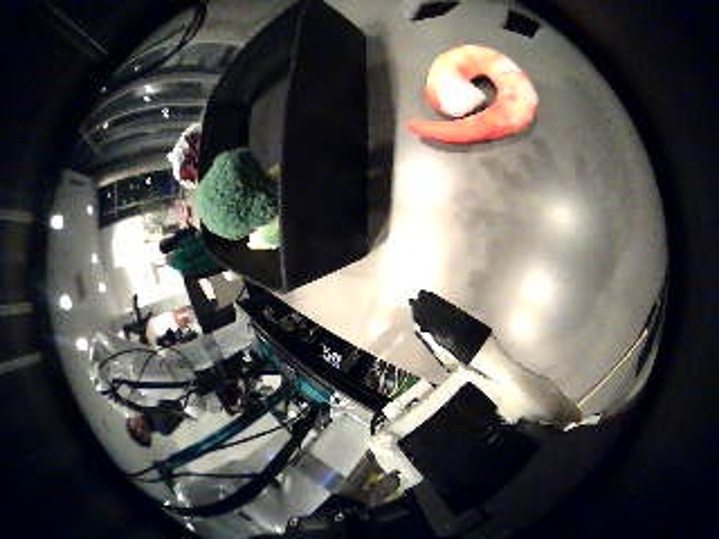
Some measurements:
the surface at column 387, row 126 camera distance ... 18 cm
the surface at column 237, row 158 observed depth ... 13 cm
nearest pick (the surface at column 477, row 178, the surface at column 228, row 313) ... the surface at column 477, row 178
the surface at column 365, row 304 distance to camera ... 27 cm
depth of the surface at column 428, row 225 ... 19 cm
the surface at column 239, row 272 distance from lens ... 19 cm
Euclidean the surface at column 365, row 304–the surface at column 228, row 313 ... 72 cm
